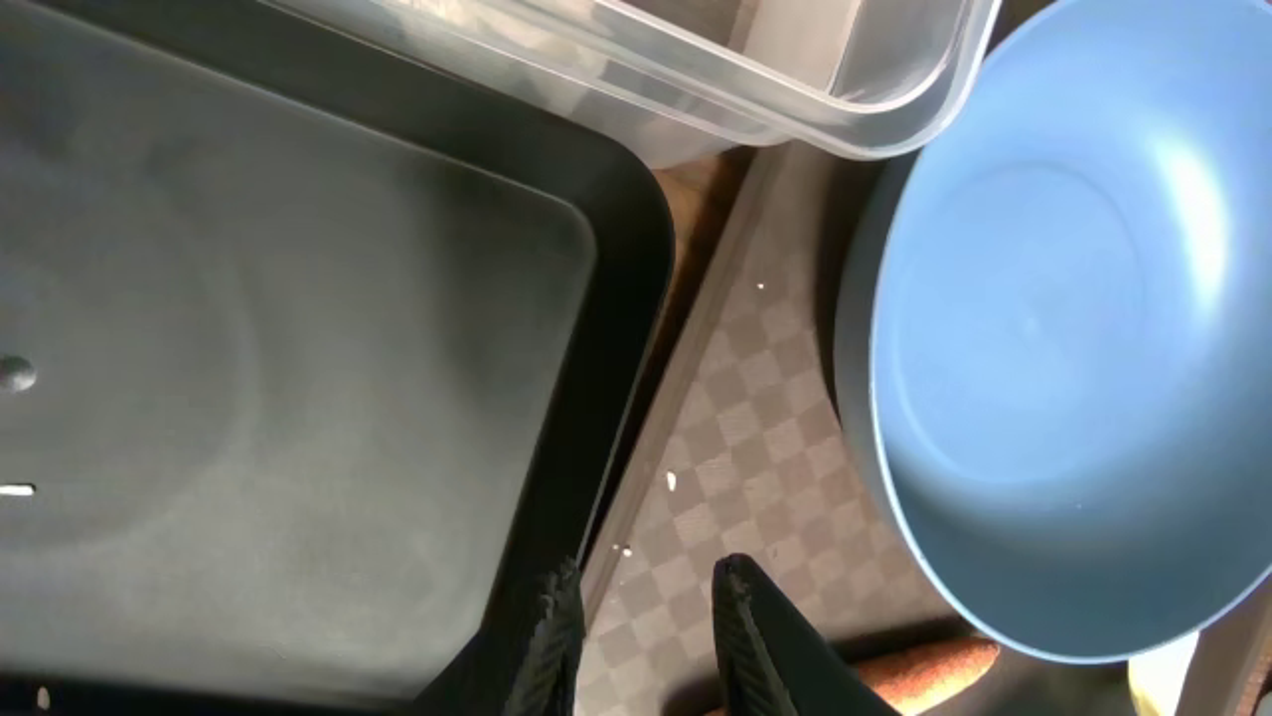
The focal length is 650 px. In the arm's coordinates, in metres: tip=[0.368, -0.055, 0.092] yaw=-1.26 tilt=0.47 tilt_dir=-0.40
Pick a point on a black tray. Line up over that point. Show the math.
Black tray: pixel (338, 257)
Spot straight below the gripper: (533, 440)
Gap right in the image ~ -0.050 m
Gap up in the image ~ 0.052 m
Image right, in the arm's axes = (cos(yaw), sin(yaw)) = (cos(-1.26), sin(-1.26)) = (0.306, -0.952)
Image up, in the arm's axes = (-sin(yaw), cos(yaw)) = (0.952, 0.306)
Move = gap right * image right + gap up * image up = -0.050 * (0.306, -0.952) + 0.052 * (0.952, 0.306) = (0.034, 0.064) m
Target = tip + move = (0.368, -0.055) + (0.034, 0.064) = (0.402, 0.009) m
Length of the move = sqrt(0.034**2 + 0.064**2) = 0.072 m
Lined up already (within 0.02 m)? 0.072 >= 0.02, so no
